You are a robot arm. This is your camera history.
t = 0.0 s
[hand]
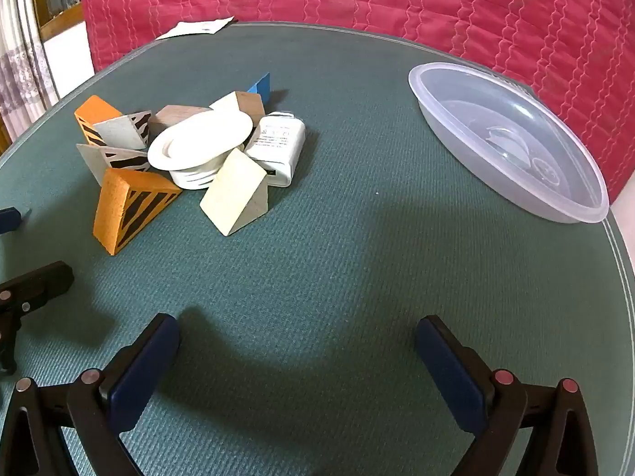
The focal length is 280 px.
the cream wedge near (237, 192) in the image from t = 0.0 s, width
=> 39 millimeters, roughly.
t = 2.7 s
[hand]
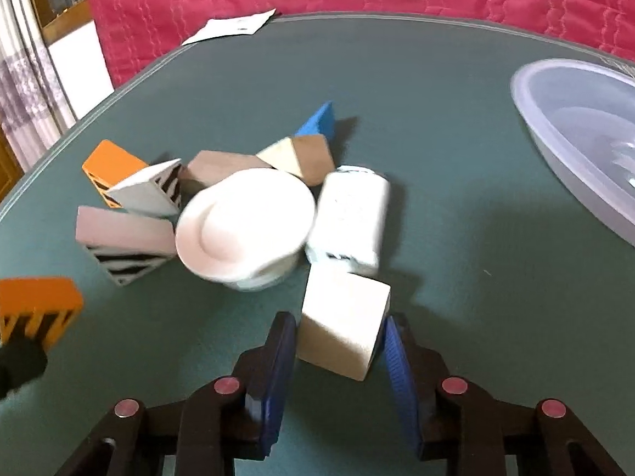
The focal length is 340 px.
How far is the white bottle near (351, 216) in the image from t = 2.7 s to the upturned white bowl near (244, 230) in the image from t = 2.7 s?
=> Around 47 millimeters.
